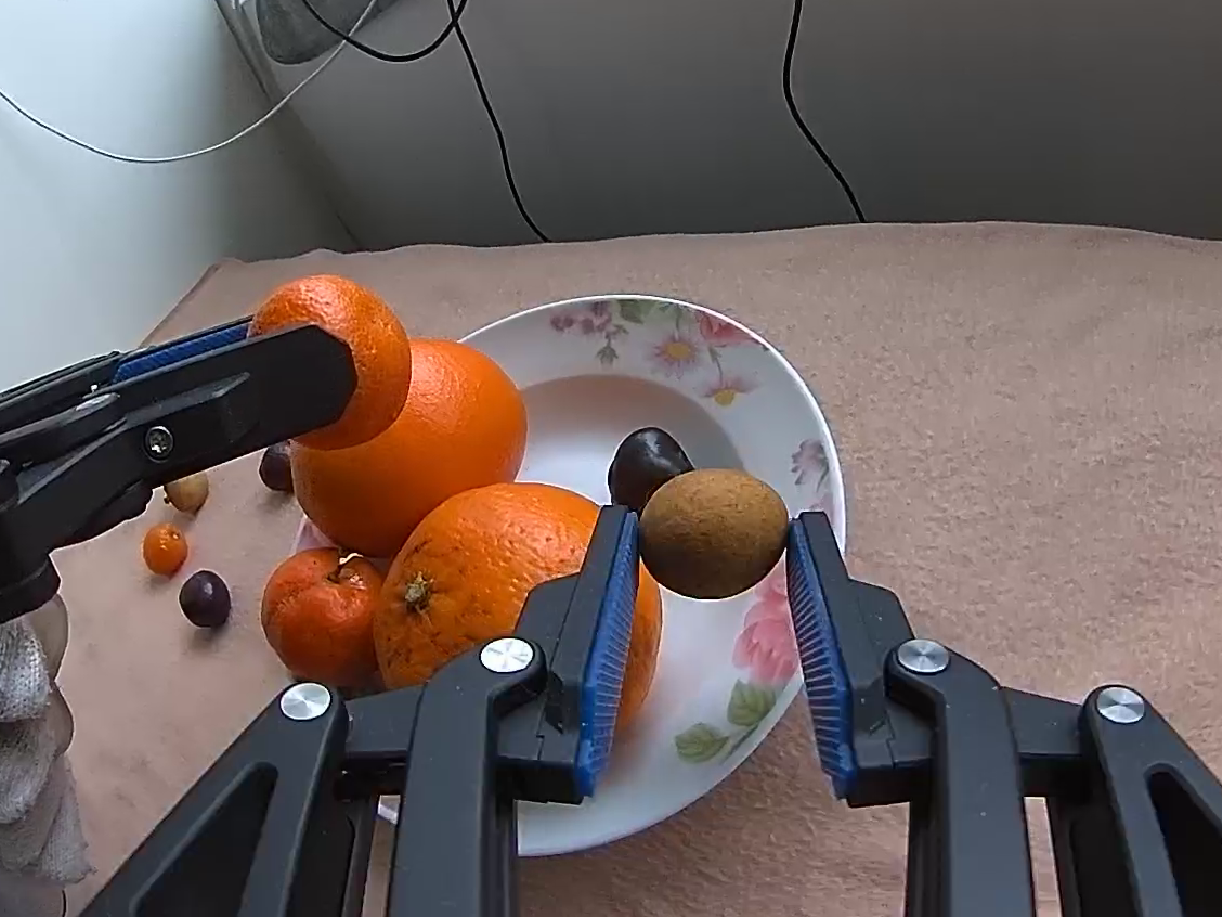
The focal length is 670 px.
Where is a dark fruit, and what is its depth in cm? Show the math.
Position in the image: (647, 462)
Edges: (609, 492), (675, 440)
Size in pixels = √((675 - 609)² + (492 - 440)²) = 84 px
Actual size ≈ 2.5 cm
Distance = focal length × actual size / size in pixels = 670 × 2.5 / 84 = 19.9 cm
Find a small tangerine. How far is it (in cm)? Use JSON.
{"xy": [321, 616], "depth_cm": 14.4}
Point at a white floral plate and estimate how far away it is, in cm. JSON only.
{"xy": [787, 392], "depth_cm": 18.4}
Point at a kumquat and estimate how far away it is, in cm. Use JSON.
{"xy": [167, 546], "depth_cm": 23.6}
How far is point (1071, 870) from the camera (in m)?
0.053
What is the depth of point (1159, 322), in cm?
19.9
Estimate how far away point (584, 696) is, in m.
0.074
